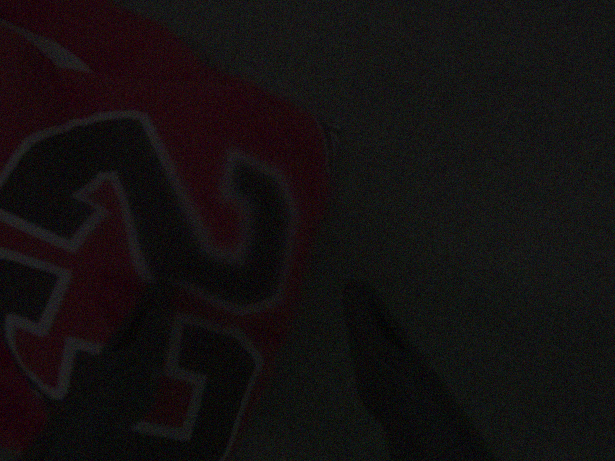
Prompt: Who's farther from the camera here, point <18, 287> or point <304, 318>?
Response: point <304, 318>

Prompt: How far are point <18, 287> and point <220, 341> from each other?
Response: 4.9 centimeters

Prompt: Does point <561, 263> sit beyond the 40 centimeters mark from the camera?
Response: no

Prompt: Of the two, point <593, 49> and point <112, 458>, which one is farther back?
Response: point <593, 49>

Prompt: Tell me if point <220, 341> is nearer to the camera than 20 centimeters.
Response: yes

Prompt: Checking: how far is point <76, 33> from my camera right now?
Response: 13.5 centimeters

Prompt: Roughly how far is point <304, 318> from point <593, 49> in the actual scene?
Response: 13.7 centimeters

